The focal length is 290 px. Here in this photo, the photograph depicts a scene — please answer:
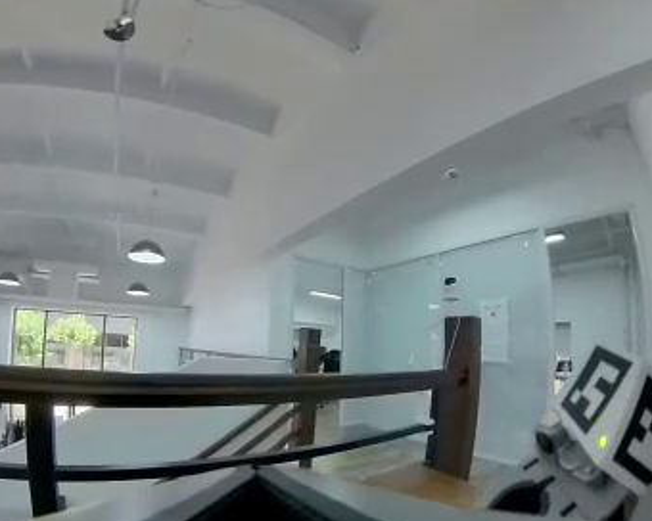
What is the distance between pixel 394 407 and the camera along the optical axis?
3935mm

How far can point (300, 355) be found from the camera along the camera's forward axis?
259.3 cm

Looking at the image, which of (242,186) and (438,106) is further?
(242,186)

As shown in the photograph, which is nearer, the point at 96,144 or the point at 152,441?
the point at 152,441

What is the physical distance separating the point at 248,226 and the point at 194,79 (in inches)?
77.44

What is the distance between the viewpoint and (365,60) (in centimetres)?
242.5

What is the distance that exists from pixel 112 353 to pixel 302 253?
443.7 cm

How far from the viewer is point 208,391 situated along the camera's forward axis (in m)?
0.607

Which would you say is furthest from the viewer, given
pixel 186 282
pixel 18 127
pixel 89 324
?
pixel 186 282

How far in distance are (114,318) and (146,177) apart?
313.3cm

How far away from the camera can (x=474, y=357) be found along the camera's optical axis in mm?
1460

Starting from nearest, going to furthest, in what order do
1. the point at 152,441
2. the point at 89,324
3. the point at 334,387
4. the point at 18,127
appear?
the point at 334,387 → the point at 152,441 → the point at 18,127 → the point at 89,324

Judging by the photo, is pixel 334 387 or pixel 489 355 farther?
pixel 489 355

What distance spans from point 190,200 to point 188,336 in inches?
115.97

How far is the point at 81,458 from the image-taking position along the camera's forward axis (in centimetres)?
124.2

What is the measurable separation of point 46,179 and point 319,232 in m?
4.655

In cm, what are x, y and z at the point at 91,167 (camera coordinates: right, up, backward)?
(-347.5, 163.4, -356.8)

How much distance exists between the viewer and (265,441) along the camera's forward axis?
2227 mm

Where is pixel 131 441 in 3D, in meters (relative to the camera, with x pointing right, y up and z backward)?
(-1.410, -1.323, -1.544)

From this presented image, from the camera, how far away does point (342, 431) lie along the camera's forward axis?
394.9 centimetres

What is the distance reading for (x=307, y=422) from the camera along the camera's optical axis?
2.431 m

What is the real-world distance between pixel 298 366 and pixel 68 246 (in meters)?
5.767

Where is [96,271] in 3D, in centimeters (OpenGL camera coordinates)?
(-471.6, -2.8, -488.4)
